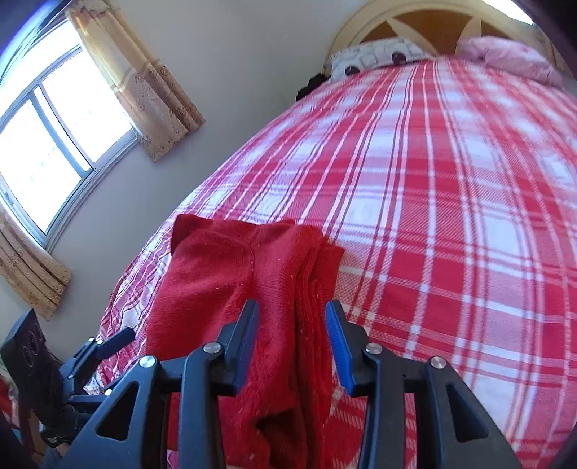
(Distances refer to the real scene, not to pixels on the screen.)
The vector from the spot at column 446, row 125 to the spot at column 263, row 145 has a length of 447 mm.
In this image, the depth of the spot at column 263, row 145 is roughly 549 mm.
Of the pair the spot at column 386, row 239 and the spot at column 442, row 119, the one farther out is the spot at column 442, row 119.
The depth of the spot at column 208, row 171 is 1328 mm.
